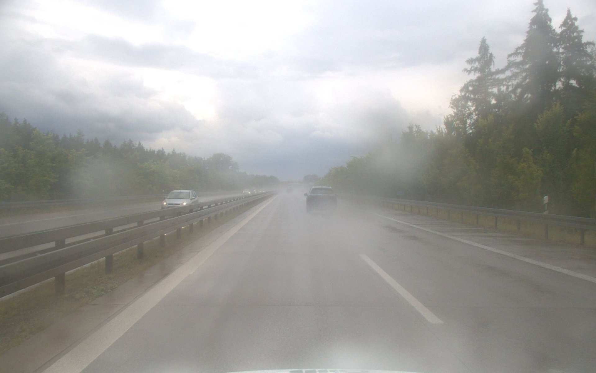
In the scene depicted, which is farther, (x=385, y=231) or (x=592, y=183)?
(x=385, y=231)

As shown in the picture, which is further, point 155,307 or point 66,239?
point 66,239

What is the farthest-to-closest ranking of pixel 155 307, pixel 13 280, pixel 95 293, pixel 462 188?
pixel 462 188 > pixel 95 293 > pixel 155 307 > pixel 13 280

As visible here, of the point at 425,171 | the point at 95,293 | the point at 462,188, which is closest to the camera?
the point at 95,293

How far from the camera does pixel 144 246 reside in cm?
1062

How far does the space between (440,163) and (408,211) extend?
5822 millimetres

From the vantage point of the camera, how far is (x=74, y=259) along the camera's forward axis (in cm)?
672

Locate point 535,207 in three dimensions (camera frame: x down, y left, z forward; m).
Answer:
(0.76, -7.72, 16.68)

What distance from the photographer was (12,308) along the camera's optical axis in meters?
6.68

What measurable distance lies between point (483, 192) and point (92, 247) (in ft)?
90.5

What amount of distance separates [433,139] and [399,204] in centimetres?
639

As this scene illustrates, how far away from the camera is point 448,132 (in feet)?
123

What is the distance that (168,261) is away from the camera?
10.6m

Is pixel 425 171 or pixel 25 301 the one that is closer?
pixel 25 301

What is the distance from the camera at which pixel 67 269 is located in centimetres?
645

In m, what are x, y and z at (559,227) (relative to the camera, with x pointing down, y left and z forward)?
(1.37, -8.42, 16.44)

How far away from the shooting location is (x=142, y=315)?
6001 millimetres

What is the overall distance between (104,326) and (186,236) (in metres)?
10.2

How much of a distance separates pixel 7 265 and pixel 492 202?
28.2m

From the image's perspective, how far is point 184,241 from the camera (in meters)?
14.2

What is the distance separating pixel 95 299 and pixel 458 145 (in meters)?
32.9

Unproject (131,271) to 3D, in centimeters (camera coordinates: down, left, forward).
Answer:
(150, 304, 892)

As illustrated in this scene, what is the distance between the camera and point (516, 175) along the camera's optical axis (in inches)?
1057
